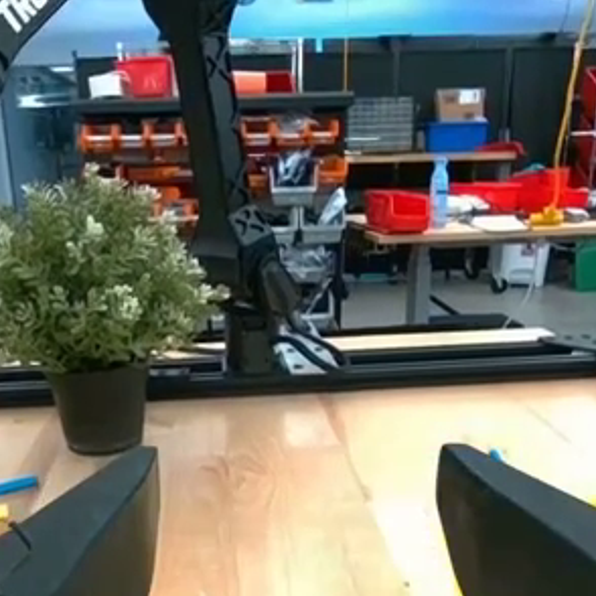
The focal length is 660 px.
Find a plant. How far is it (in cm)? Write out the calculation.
Pixel: (94, 296)
Edges: (57, 185), (105, 368)
Size in pixels = sqrt((105 - 57)^2 + (368 - 185)^2) = 189 px
True size: about 14.2 cm
Distance = focal length * true size / size in pixels = 660 * 14.2 / 189 = 49.6 cm
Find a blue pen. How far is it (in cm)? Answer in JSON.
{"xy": [17, 485], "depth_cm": 48.7}
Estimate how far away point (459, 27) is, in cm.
404.5
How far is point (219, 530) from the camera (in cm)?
42.8
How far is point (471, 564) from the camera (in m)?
0.092
